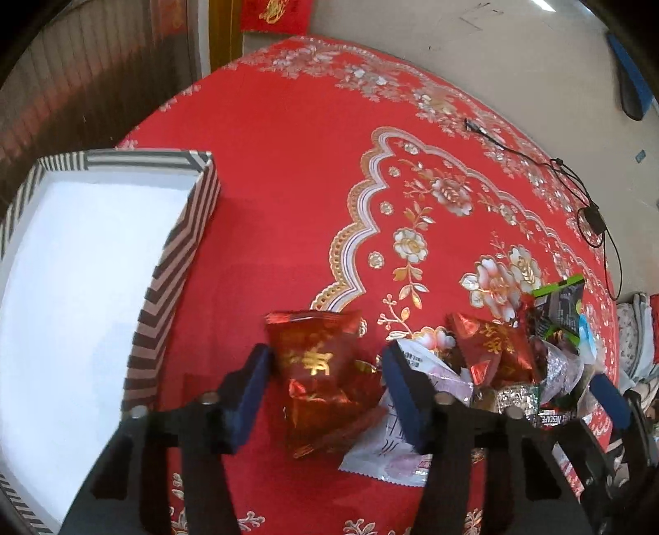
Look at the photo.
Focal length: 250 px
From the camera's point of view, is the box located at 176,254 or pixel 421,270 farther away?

Pixel 421,270.

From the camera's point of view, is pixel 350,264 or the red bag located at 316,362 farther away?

Pixel 350,264.

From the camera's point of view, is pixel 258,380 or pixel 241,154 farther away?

Pixel 241,154.

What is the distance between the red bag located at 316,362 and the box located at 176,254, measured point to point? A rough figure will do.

Approximately 8 cm.

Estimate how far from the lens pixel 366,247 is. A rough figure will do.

Approximately 16 cm.

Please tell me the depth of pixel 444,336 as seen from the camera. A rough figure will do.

Approximately 15 cm.

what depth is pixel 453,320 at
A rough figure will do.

Approximately 15 cm.

